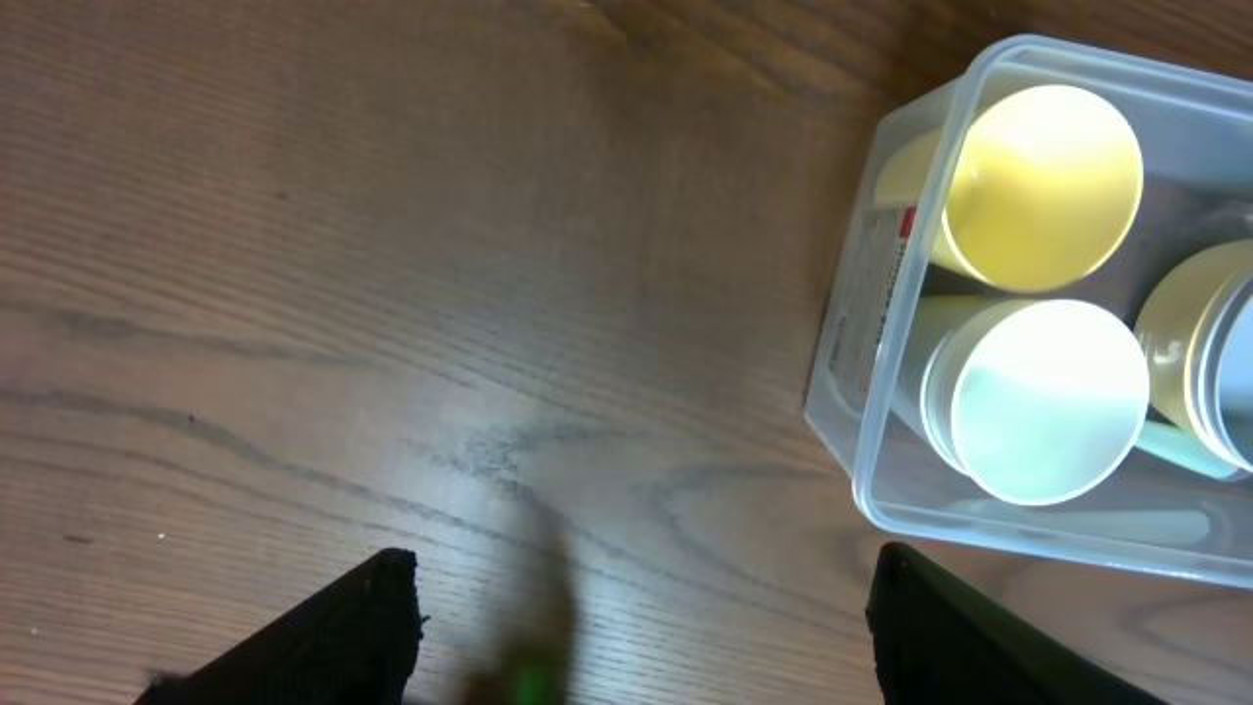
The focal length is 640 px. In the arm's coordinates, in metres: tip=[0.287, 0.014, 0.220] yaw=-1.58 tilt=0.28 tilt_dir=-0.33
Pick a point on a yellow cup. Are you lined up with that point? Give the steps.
Yellow cup: at (1046, 188)
Where the gripper would land: (588, 333)
Error right in the picture ≈ 0.194 m
Error up in the picture ≈ 0.073 m
Picture right, in the arm's axes = (cos(yaw), sin(yaw)) = (cos(-1.58), sin(-1.58)) = (-0.009, -1.000)
Picture up, in the arm's axes = (-sin(yaw), cos(yaw)) = (1.000, -0.009)
Move = error right × picture right + error up × picture up = 0.194 × (-0.009, -1.000) + 0.073 × (1.000, -0.009) = (0.071, -0.195) m
New position = tip + move = (0.287, 0.014) + (0.071, -0.195) = (0.358, -0.181) m
Distance to move = √(0.071² + (-0.195)²) = 0.208 m
Lined up (within 0.02 m)? 0.208 ≥ 0.02, so no
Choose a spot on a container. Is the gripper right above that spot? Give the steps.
Container: at (1185, 106)
Where the gripper would land: (588, 333)
Error right in the picture ≈ 0.219 m
Error up in the picture ≈ 0.100 m
Picture right, in the arm's axes = (cos(yaw), sin(yaw)) = (cos(-1.58), sin(-1.58)) = (-0.009, -1.000)
Picture up, in the arm's axes = (-sin(yaw), cos(yaw)) = (1.000, -0.009)
Move = error right × picture right + error up × picture up = 0.219 × (-0.009, -1.000) + 0.100 × (1.000, -0.009) = (0.098, -0.220) m
New position = tip + move = (0.287, 0.014) + (0.098, -0.220) = (0.385, -0.206) m
Distance to move = √(0.098² + (-0.220)²) = 0.241 m
Lined up (within 0.02 m)? 0.241 ≥ 0.02, so no
